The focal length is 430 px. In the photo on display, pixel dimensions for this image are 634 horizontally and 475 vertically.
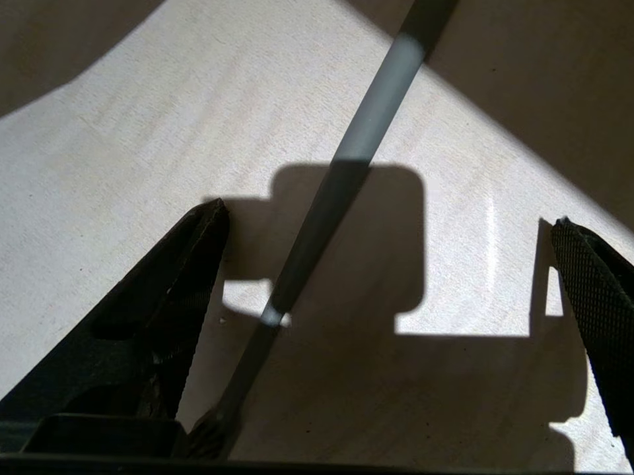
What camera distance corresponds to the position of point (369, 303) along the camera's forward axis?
0.136 m

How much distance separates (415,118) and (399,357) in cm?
7.7

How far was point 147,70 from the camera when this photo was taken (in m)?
0.138

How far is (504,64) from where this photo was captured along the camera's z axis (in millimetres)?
133

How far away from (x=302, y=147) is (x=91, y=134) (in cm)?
6.6

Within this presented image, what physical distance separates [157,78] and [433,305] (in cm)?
11.2

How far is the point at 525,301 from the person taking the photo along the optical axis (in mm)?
133

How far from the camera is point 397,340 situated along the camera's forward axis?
0.136 metres

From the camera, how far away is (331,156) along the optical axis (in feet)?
0.446

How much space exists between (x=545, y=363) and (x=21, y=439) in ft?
0.444

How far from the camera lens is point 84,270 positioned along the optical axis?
14.0 cm

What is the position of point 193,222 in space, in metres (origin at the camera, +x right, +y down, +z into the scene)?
(-0.031, -0.004, 0.111)

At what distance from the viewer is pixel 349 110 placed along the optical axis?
0.135 meters

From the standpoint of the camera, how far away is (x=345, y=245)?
5.38 inches

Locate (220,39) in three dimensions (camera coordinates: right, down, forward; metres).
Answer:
(-0.029, -0.062, 0.137)

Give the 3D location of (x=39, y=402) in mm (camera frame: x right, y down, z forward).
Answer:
(-42, 25, 68)

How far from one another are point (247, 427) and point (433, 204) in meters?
0.093
